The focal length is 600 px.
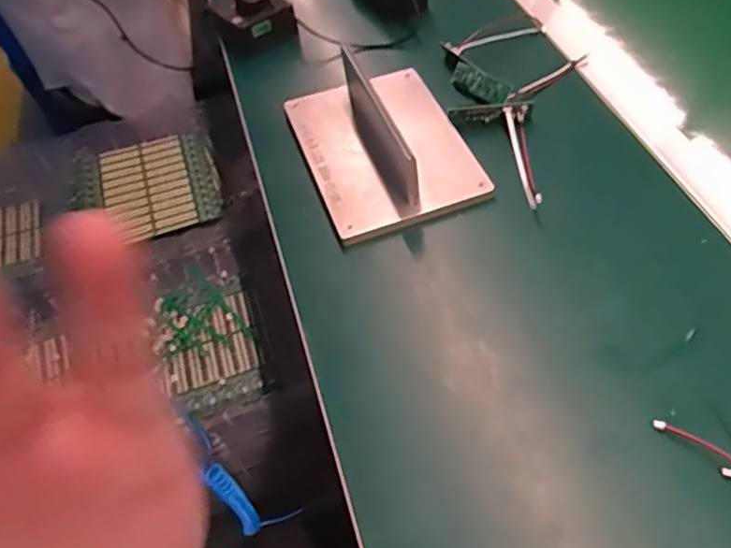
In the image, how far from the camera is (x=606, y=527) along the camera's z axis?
338 mm

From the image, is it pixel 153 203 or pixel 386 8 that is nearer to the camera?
pixel 386 8

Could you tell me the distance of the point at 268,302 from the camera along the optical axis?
2.453 feet

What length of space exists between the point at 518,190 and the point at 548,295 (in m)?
0.113

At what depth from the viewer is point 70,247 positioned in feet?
0.328

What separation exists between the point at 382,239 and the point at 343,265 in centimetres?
4.0

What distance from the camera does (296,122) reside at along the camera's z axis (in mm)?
600

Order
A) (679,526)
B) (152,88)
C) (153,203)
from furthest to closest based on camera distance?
(152,88) > (153,203) > (679,526)

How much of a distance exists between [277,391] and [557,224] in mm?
353

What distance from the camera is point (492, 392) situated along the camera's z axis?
0.403 metres

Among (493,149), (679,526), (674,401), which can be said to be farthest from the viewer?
(493,149)

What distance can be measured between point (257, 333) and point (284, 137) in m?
0.244

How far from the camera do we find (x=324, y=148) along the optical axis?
0.573 m

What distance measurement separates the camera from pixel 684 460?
0.351m

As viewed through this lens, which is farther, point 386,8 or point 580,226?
point 386,8

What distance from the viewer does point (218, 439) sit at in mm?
649

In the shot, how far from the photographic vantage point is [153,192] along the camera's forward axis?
0.916 meters

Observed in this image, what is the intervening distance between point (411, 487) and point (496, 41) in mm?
482

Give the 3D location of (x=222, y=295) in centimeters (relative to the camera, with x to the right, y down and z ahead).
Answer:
(-17.4, 2.8, 77.5)

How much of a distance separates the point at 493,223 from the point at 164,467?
403 mm

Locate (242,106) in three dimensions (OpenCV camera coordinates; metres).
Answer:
(-0.126, -0.177, 0.661)

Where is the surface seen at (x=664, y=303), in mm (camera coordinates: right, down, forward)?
(226, 22, 424)

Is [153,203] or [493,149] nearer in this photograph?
[493,149]
